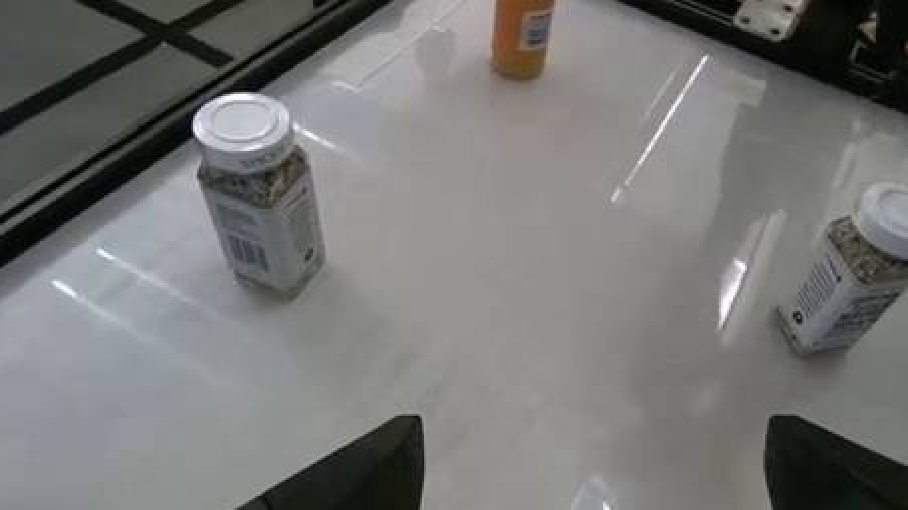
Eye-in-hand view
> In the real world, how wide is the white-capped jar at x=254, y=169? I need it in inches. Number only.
2.1
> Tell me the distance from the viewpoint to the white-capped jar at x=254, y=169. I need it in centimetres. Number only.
30.6
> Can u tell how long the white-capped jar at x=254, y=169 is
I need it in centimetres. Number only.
11.3
